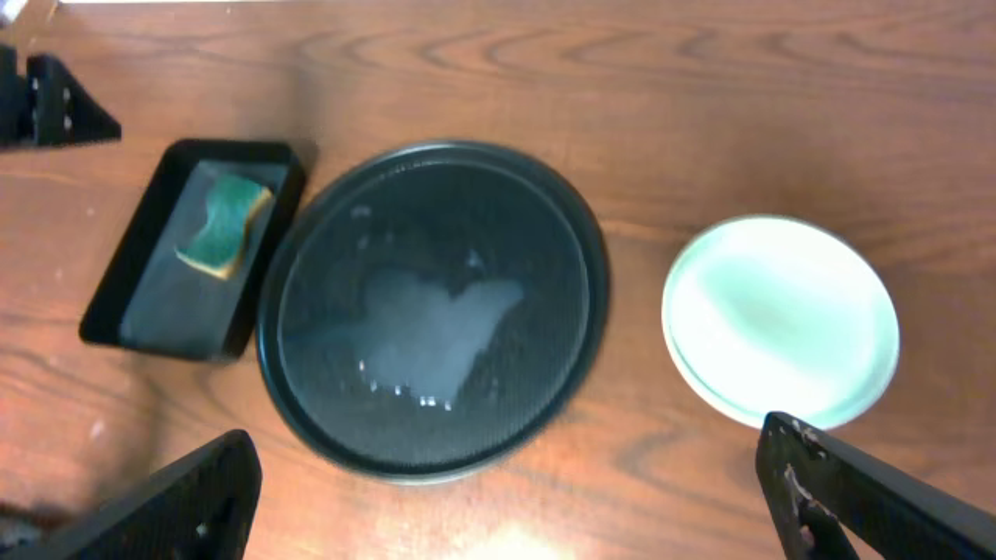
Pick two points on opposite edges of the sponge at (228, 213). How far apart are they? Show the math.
Real size ≈ 11.9 cm
Endpoints: (200, 269), (246, 179)
Apparent size = √((246 - 200)² + (269 - 179)²) = 101 px
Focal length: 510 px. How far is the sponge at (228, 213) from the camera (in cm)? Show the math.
Distance = focal length × real size / apparent size = 510 × 11.9 / 101 = 60.1 cm
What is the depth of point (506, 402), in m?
0.468
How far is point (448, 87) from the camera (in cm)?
63.4
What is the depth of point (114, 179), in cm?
68.8
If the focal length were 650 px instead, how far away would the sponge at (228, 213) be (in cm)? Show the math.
Distance = focal length × real size / apparent size = 650 × 11.9 / 101 = 76.6 cm
